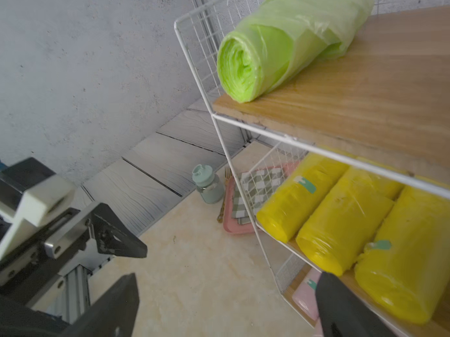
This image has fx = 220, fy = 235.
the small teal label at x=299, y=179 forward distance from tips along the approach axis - 0.160 meters
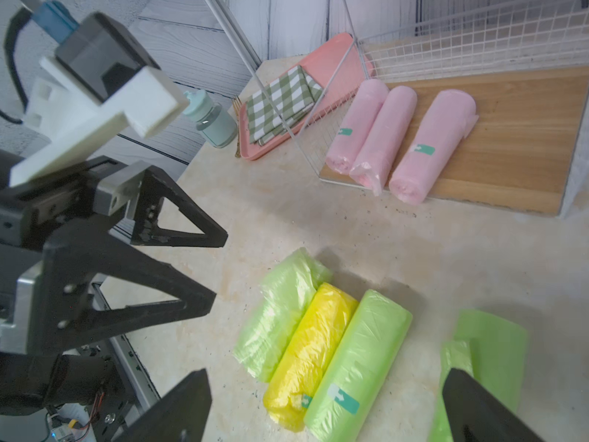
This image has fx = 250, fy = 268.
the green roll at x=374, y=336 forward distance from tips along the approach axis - 0.099 meters
